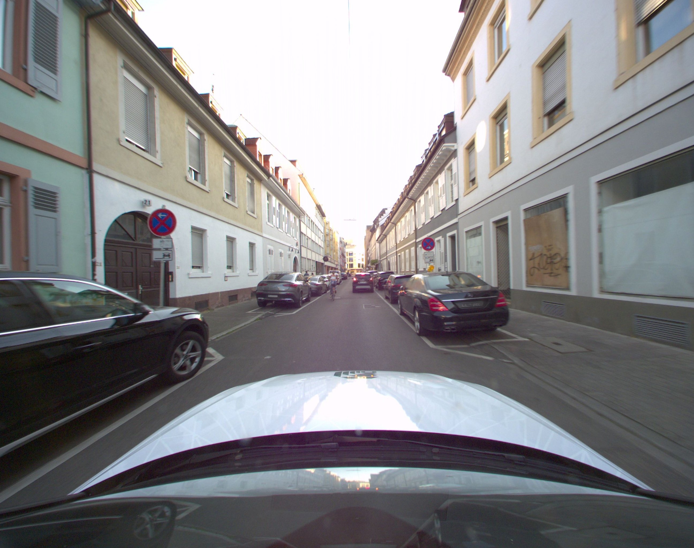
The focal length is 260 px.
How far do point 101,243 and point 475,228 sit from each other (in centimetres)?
1278

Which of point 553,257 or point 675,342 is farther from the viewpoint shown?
point 553,257

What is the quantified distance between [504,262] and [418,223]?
12523 mm

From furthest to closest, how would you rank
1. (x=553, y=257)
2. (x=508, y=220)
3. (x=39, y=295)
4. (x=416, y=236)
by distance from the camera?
(x=416, y=236) > (x=508, y=220) > (x=553, y=257) > (x=39, y=295)

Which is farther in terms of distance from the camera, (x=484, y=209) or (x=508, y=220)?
(x=484, y=209)

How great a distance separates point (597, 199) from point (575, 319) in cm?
280

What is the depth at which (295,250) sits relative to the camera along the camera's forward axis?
26592mm

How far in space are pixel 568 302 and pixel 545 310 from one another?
85cm

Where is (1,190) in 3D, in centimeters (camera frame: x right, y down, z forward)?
(-668, -155, 494)

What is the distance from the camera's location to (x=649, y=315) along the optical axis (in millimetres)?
4745

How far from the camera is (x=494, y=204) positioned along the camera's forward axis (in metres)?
9.89

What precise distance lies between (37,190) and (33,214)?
47 cm

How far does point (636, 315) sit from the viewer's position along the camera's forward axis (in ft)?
16.4

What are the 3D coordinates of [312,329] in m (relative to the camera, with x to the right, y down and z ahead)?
(-1.12, 1.60, 7.38)

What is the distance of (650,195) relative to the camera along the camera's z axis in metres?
4.71

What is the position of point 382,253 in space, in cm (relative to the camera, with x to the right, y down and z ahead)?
(626, -391, 5354)

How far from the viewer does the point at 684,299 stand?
423 centimetres

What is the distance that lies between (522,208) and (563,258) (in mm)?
2312

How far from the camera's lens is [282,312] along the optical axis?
11.0 meters

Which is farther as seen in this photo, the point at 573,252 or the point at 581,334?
the point at 573,252

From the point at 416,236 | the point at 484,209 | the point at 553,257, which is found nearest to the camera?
the point at 553,257

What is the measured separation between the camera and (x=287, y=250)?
2334cm

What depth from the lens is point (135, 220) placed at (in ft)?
25.1
